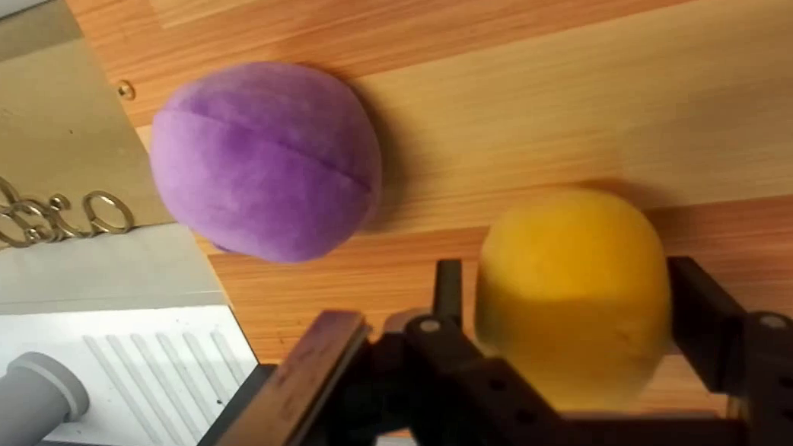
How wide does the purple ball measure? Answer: The width across the purple ball works out to 6.6 centimetres.
